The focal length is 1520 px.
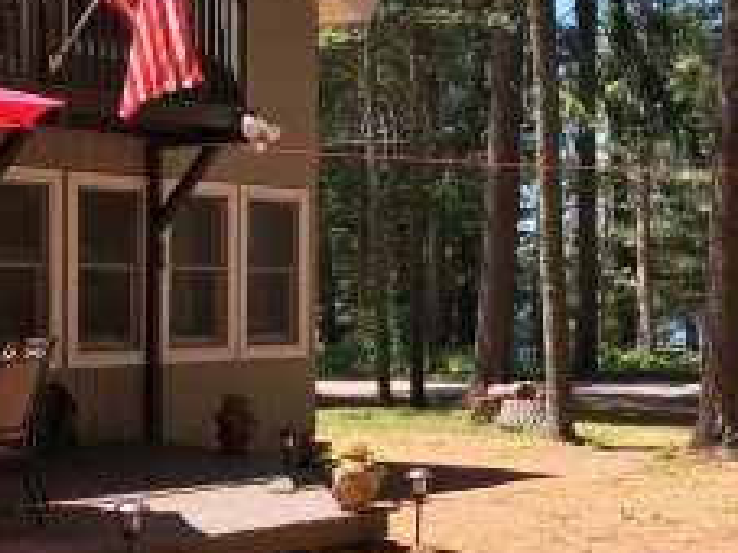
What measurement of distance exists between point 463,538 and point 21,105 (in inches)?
150

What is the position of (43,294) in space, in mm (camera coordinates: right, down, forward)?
(-2433, 138, 11550)

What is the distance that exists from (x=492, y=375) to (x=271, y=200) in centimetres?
678

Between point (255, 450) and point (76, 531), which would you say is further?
point (255, 450)

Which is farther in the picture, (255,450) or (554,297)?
(554,297)

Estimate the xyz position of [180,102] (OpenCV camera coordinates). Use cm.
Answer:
(-135, -125, 1105)

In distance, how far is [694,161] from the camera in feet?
69.1

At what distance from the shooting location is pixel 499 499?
11316mm

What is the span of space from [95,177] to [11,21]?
74.6 inches

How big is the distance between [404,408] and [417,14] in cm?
539

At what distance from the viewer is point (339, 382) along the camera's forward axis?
90.7 feet

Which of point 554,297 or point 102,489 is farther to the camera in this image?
point 554,297

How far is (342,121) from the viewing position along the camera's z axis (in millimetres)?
27094

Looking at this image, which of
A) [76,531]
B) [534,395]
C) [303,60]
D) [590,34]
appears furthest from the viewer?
[590,34]

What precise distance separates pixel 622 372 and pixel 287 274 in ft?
48.5

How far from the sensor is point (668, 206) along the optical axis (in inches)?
1625

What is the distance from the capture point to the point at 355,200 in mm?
31797

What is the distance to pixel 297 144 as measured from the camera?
44.6 ft

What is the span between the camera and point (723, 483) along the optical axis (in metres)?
12.5

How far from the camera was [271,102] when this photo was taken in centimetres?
1347

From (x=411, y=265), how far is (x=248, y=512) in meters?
13.0

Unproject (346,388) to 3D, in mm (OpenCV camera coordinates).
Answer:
(-371, 1864, 25218)

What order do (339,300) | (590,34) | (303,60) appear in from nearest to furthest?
(303,60) → (590,34) → (339,300)
